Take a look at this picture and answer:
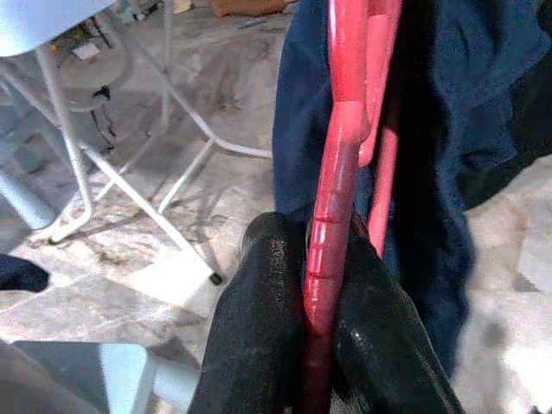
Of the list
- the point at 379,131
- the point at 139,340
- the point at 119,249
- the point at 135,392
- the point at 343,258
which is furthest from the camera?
the point at 119,249

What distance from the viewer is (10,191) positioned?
1.032m

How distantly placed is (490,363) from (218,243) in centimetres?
71.1

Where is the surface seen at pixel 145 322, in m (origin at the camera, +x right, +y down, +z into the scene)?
(-0.336, 0.295, 0.880)

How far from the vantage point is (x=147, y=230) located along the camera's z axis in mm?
1069

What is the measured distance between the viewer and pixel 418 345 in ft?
0.177

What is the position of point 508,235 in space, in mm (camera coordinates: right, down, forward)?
(608, 80, 915)

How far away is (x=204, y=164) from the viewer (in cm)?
122.9

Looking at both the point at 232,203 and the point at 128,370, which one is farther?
the point at 232,203

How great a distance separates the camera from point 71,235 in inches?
43.18

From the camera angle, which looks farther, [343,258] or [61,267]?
[61,267]

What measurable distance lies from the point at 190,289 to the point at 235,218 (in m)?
0.248

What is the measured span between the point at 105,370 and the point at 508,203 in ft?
3.439

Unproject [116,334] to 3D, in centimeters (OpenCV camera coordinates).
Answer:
(-40.5, 32.2, 86.9)

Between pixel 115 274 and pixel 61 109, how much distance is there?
49.9 centimetres

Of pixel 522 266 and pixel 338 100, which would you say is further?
pixel 522 266

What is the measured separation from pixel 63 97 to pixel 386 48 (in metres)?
0.709

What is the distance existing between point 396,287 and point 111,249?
3.654 ft

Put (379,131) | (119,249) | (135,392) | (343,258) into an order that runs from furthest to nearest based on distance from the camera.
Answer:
(119,249), (135,392), (379,131), (343,258)

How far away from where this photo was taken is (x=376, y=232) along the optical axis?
0.351ft

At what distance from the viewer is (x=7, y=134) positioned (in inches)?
40.19

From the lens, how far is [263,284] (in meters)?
0.061

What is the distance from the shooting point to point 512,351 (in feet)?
2.443
